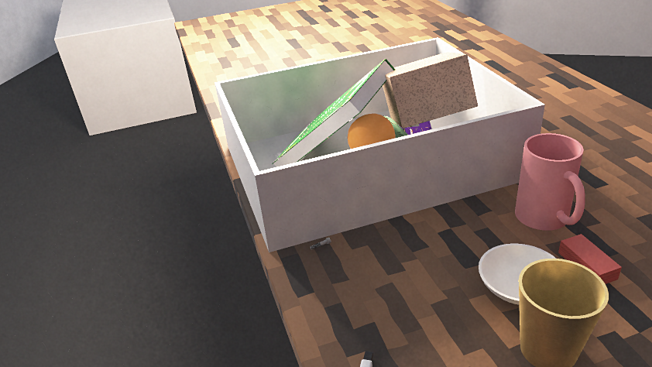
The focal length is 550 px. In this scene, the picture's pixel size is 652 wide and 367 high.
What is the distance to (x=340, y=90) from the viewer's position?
0.96m

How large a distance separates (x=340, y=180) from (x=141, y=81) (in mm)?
2143

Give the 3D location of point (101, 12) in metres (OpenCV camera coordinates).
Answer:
(-1.075, -0.816, 2.651)

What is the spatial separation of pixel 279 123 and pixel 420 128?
0.24 m

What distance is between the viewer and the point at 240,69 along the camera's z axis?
4.091ft

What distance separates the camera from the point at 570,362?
526 mm

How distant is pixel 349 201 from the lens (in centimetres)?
71.6

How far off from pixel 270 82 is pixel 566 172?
48.2cm

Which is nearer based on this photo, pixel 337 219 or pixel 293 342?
pixel 293 342

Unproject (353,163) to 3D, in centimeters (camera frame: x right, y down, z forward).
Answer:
(3.4, -2.5, 68.7)

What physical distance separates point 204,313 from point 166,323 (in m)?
0.11

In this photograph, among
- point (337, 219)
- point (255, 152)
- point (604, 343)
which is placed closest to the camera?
point (604, 343)

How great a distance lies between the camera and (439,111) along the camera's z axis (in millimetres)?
769

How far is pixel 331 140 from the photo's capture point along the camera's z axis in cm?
94.0

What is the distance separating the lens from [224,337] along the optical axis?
1.55 m

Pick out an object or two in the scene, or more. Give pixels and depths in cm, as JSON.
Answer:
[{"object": "book", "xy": [336, 115], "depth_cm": 74.4}, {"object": "box", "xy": [430, 89], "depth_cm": 76.0}, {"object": "mug", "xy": [550, 182], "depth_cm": 66.8}, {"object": "cup", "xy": [560, 296], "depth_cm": 55.1}]

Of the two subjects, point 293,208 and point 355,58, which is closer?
point 293,208

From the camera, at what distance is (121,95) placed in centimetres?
259.2
